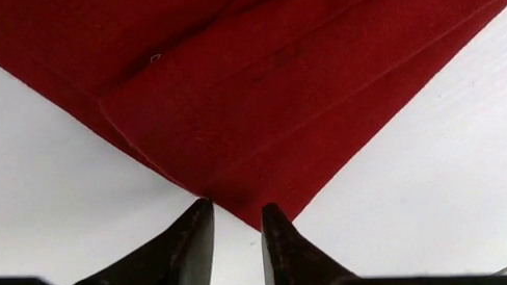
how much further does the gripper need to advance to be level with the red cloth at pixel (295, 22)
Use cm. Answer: 2.6 cm
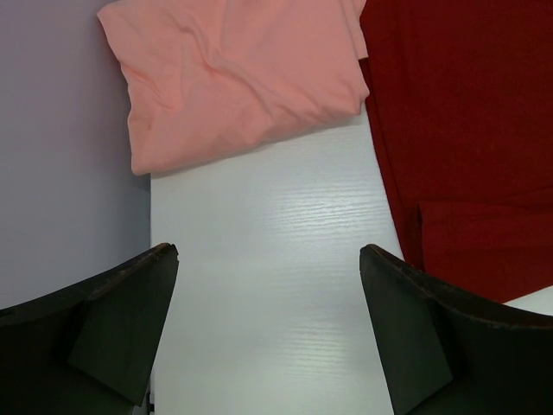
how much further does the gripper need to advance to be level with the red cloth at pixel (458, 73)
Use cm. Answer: 20.5 cm
